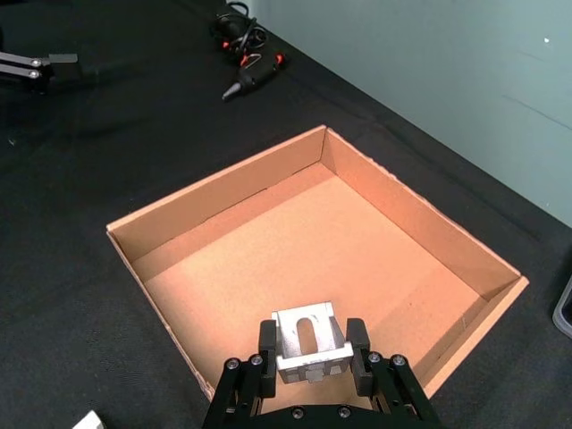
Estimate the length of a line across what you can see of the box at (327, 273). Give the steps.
True size: about 20.5 cm
Endpoints: (186, 361), (434, 208)
Apparent size = sqrt((434 - 186)^2 + (361 - 208)^2) = 291 px
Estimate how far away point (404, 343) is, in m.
0.236
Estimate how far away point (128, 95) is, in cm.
39.2
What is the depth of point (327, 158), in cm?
33.3
